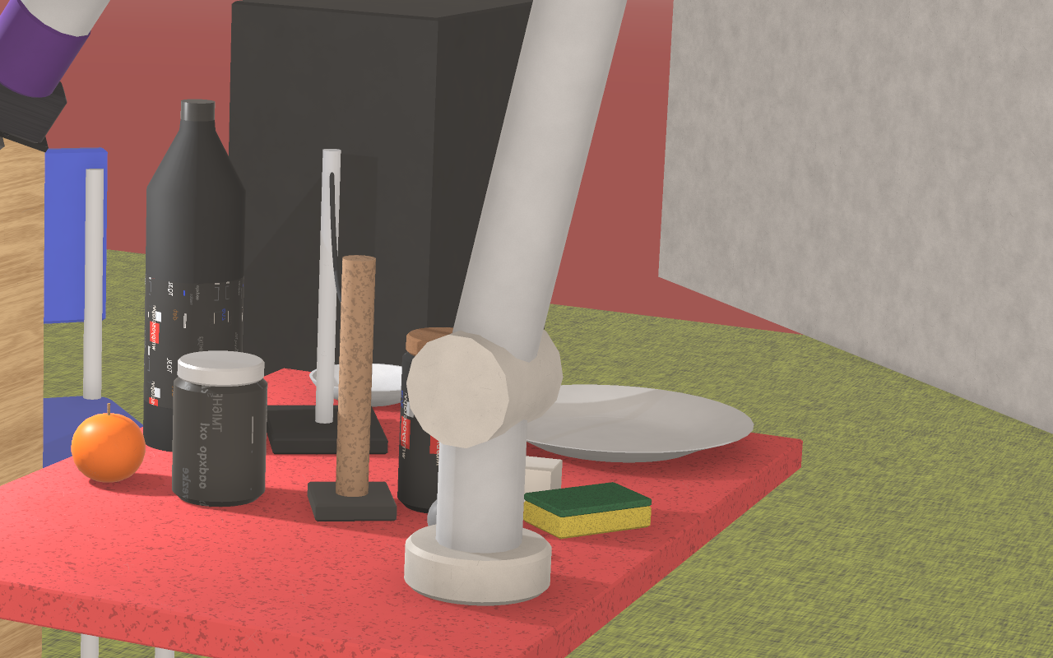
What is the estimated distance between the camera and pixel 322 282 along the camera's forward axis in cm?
240.4

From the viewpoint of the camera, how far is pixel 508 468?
197.5cm

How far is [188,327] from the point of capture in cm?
233.8

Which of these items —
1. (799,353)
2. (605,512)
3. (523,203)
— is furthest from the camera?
(799,353)

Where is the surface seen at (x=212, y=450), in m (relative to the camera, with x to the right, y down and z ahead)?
(-0.259, 0.100, 2.182)

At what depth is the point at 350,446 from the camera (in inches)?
85.91

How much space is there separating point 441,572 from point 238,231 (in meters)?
0.503

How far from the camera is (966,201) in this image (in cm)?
635.1

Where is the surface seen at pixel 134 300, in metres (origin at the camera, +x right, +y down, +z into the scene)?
(-1.055, -0.076, 7.107)

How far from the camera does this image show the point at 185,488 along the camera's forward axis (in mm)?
2197

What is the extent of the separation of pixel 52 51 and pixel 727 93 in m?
5.372

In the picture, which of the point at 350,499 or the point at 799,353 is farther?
the point at 799,353

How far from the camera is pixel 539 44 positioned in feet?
6.189

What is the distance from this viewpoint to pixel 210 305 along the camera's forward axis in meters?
2.338

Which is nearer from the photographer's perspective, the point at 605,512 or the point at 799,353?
the point at 605,512

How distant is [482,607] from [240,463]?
318 mm

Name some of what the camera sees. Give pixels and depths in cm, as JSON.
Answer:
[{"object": "bottle", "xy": [190, 261], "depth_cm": 232.6}, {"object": "sponge", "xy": [586, 510], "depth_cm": 215.6}]

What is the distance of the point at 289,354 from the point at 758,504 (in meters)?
1.702
